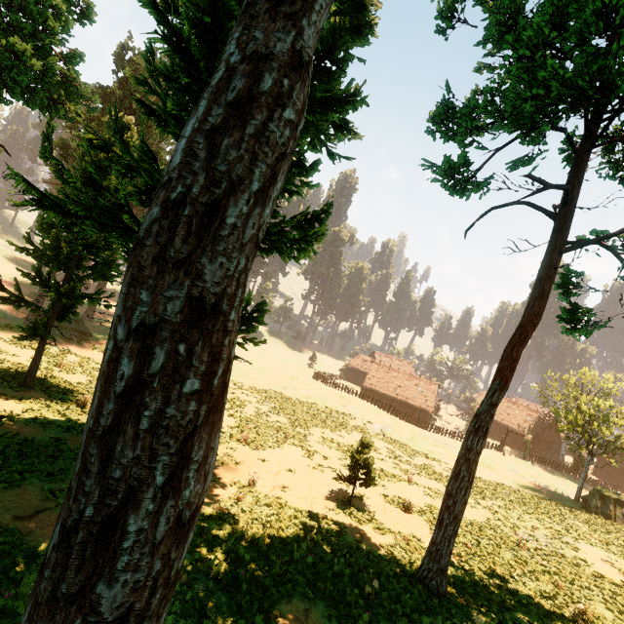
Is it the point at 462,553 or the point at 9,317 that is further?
the point at 9,317

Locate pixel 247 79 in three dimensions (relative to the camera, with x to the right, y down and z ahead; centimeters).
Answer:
(-55, -197, 264)

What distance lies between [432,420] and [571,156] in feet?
193

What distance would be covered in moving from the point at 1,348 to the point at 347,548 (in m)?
26.4

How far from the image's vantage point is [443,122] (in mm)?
12297

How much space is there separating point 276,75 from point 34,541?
12.2 m

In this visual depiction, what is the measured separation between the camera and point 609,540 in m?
19.5

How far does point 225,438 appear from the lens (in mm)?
20844

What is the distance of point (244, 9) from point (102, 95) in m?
37.8

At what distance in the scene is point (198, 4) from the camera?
29.6 ft

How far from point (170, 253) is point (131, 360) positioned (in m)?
0.85

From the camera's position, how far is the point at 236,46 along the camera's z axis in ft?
9.07

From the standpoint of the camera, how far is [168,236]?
2.41m

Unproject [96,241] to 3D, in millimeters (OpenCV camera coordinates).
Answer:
(-11702, -3830, 16906)

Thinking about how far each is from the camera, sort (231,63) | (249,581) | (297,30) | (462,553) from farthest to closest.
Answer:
(462,553) > (249,581) > (297,30) > (231,63)

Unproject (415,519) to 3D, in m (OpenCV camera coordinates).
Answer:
(5.68, 11.34, 17.08)

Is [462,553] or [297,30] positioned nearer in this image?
[297,30]

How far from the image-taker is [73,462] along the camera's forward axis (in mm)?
12109

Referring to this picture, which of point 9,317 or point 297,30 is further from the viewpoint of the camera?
point 9,317

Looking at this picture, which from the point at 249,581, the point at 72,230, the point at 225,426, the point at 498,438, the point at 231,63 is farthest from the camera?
the point at 498,438

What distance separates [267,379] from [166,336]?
4228cm

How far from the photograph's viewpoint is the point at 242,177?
2.60 meters

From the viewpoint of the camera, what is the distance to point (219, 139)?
253 centimetres
